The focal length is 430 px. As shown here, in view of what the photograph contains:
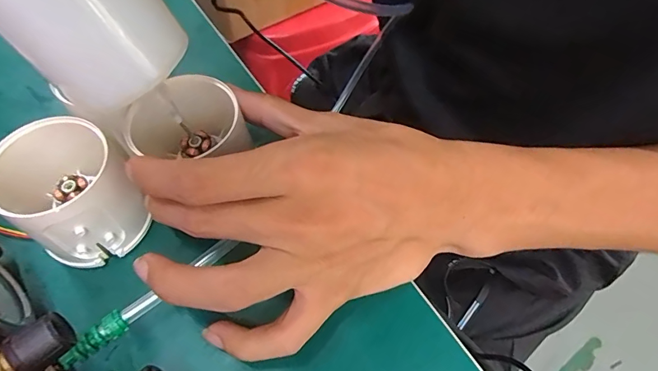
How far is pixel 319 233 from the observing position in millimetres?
170

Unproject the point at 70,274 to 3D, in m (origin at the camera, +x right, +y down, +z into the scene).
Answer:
(-0.127, 0.044, 0.214)

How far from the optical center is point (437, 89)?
0.318 m

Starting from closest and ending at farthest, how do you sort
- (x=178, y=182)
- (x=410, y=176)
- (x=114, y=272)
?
(x=178, y=182) < (x=410, y=176) < (x=114, y=272)

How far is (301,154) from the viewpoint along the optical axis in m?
0.167

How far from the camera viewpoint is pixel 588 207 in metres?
0.198

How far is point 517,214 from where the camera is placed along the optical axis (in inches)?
7.89

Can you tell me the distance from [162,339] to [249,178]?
3.70 inches

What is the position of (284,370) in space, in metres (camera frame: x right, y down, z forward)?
(-0.020, 0.082, 0.192)

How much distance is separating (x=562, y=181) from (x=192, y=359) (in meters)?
0.186

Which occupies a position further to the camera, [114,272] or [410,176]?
[114,272]

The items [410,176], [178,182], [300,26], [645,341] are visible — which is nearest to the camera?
[178,182]

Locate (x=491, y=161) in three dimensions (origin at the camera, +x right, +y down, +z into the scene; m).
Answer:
(0.077, -0.012, 0.203)

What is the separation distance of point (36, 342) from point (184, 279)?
5.4 cm

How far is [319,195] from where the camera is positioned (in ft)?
0.552

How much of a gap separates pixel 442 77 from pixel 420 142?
0.136 meters

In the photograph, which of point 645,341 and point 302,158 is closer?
point 302,158

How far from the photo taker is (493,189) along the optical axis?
198 mm

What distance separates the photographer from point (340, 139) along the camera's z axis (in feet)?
0.602

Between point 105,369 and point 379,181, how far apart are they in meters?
0.145

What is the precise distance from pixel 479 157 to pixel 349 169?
70 mm

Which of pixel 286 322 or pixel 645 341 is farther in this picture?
pixel 645 341

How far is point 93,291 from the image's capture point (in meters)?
0.209
